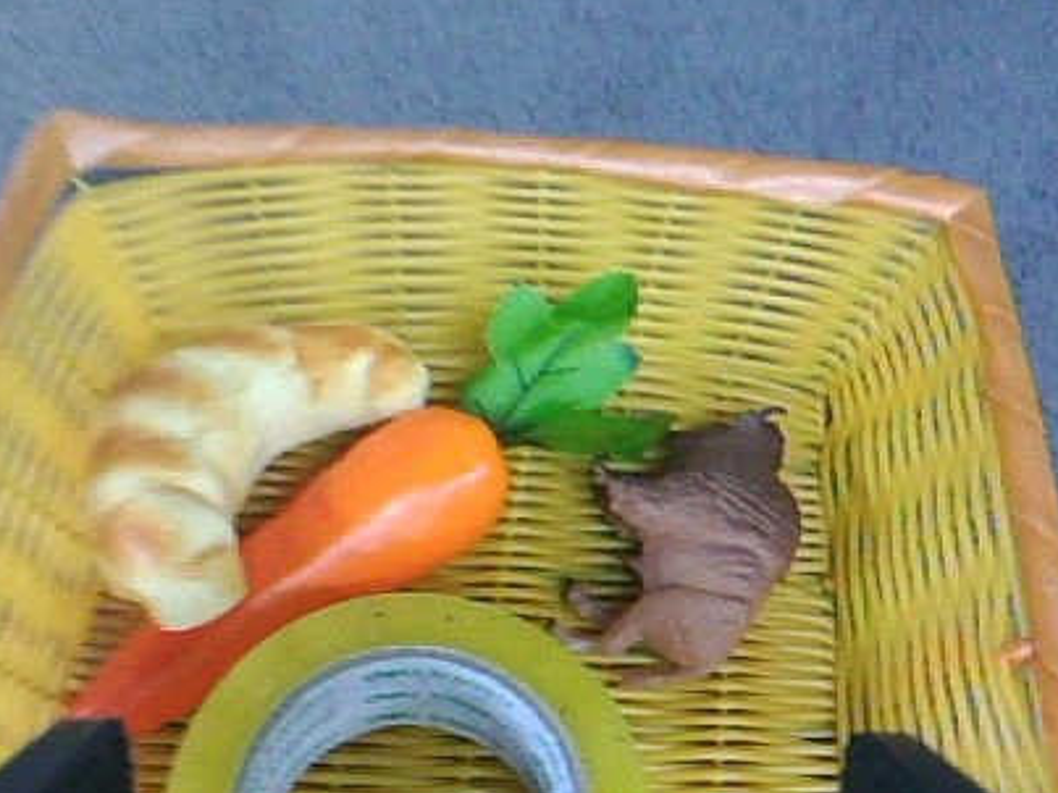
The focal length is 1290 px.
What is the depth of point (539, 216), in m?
0.39
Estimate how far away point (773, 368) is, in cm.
41.4
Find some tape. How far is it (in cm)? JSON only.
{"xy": [452, 665], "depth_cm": 31.7}
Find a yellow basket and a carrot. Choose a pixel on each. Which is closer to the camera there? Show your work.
Yellow basket: at (830, 292), depth ≈ 40.2 cm
Carrot: at (418, 489), depth ≈ 35.0 cm
Compare the depths: 35.0 < 40.2
Answer: carrot
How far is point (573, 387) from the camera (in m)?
0.38
